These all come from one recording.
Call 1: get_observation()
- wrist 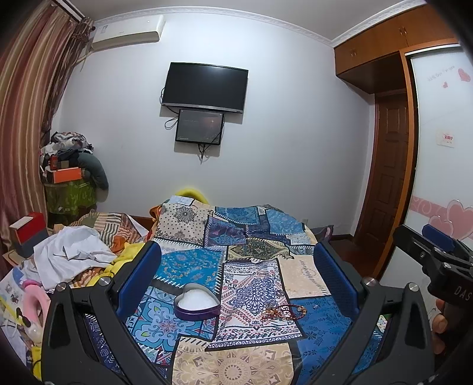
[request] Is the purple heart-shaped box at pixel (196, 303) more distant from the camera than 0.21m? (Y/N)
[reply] Y
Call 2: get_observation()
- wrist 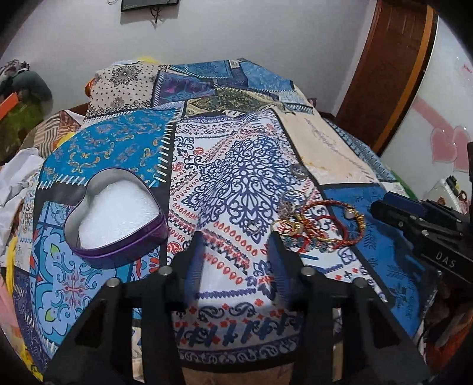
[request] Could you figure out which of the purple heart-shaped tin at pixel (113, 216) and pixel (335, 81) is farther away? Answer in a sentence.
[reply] I think pixel (335, 81).
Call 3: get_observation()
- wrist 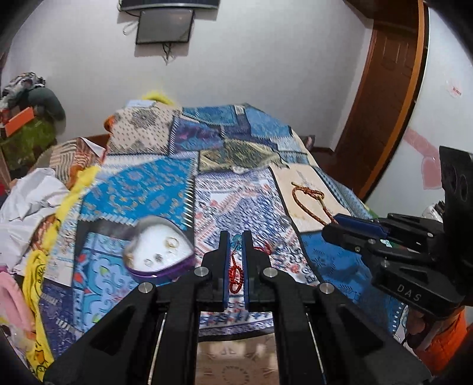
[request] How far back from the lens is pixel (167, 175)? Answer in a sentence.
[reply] The camera is 0.39m from pixel (167, 175).
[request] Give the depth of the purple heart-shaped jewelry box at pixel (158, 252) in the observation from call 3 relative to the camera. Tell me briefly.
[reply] Looks like 0.22m.
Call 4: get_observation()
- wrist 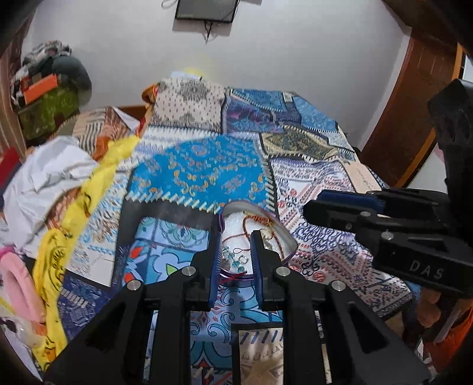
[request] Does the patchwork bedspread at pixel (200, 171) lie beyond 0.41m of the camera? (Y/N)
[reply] N
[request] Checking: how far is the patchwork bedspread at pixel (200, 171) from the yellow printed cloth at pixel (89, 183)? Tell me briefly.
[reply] Somewhere around 0.24m.
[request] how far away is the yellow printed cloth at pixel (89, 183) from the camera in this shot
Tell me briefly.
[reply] About 0.28m from the camera.
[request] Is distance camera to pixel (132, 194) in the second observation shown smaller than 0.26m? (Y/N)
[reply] Y
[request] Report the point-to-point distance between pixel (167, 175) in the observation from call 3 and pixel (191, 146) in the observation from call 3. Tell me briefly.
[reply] ~0.26m
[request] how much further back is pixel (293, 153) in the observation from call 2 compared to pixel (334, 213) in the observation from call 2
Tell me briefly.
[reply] 0.06m, approximately.
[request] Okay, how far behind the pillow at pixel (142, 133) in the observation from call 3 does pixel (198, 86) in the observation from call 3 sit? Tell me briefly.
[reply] 0.74m.
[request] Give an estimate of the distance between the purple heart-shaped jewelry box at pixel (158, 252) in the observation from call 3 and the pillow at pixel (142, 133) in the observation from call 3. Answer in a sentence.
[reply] I'd say 0.46m.
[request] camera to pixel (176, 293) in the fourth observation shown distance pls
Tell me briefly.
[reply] Maybe 0.07m.
